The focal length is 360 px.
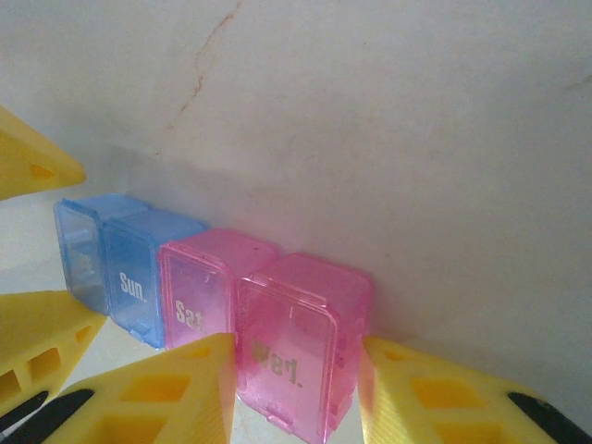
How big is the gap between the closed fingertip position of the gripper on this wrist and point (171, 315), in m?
0.038

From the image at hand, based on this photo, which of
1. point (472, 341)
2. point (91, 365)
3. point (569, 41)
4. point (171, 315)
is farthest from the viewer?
point (91, 365)

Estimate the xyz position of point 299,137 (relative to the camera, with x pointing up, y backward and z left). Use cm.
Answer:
(2.2, -9.4, -0.1)

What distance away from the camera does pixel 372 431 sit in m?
0.081

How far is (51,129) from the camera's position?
163 mm

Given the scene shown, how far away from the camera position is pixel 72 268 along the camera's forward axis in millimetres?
127

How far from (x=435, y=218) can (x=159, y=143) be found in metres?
0.093

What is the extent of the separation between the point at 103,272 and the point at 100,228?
15mm

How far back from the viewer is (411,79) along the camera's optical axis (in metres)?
0.076

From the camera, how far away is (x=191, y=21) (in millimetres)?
105

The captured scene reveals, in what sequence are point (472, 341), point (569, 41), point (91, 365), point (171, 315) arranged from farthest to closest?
1. point (91, 365)
2. point (171, 315)
3. point (472, 341)
4. point (569, 41)

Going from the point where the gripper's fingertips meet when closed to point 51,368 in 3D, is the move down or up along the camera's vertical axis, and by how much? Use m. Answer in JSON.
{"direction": "down", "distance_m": 0.018}

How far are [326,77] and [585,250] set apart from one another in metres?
0.064

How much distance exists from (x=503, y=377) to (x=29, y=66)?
0.211m

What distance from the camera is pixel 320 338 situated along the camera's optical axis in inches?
3.08

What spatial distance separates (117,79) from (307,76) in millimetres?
79

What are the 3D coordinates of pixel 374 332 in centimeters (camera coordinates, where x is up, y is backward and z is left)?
(-2.9, -9.5, -2.1)

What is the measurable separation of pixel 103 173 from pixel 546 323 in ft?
0.507

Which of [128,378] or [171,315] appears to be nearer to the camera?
[128,378]

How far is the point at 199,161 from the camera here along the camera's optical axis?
0.116 metres

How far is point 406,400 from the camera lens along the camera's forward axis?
0.204ft

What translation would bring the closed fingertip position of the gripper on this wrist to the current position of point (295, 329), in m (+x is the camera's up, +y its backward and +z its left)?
(0.010, 0.013, 0.001)

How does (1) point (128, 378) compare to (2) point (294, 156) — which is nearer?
(1) point (128, 378)

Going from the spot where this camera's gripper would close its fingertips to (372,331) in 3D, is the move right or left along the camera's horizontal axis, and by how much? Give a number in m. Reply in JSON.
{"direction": "right", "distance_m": 0.019}

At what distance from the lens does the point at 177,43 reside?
0.359 ft

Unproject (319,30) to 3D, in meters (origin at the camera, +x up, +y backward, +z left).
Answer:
(0.045, -0.084, -0.006)

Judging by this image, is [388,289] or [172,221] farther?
[172,221]
